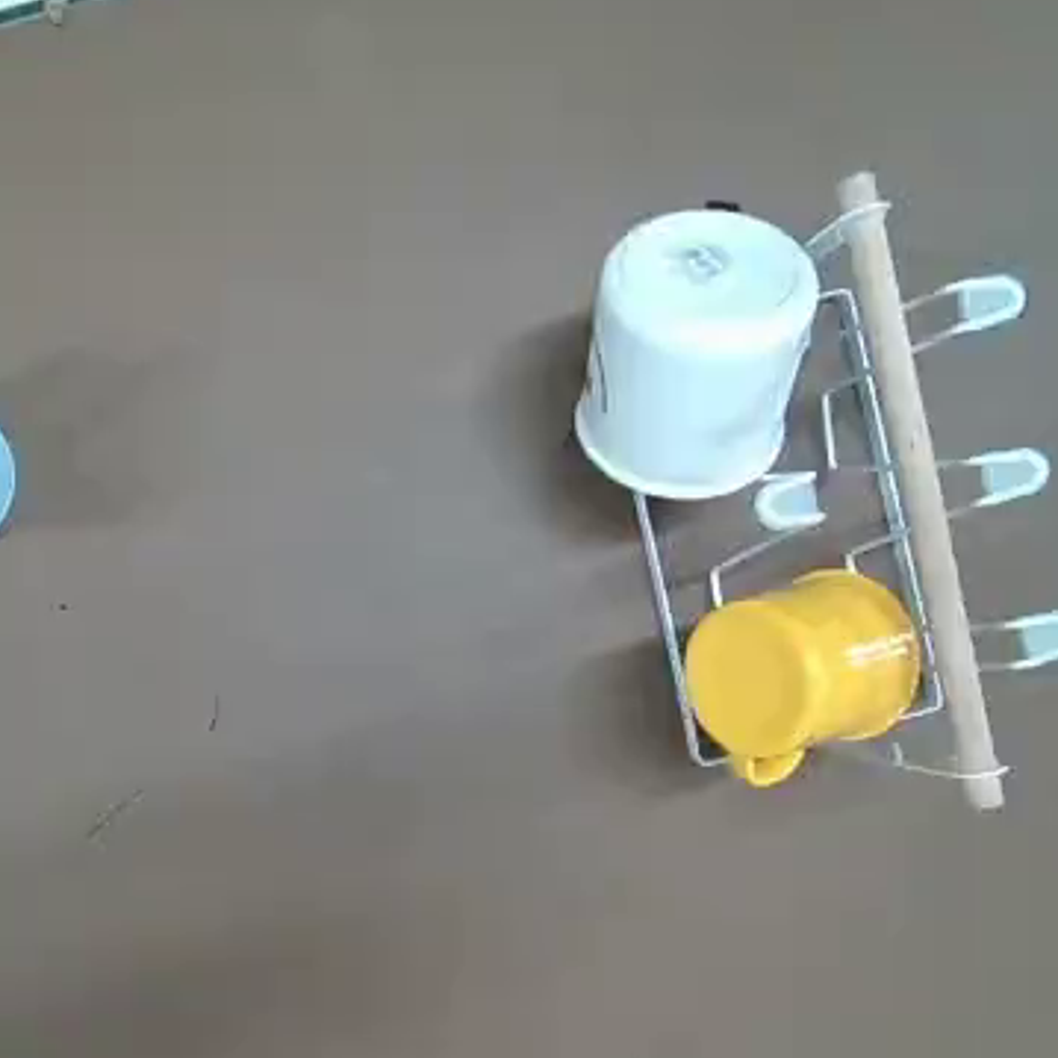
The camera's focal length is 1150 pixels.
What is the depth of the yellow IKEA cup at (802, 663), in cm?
47.7
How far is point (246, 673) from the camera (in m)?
0.610
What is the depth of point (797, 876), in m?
0.614
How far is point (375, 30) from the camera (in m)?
0.593
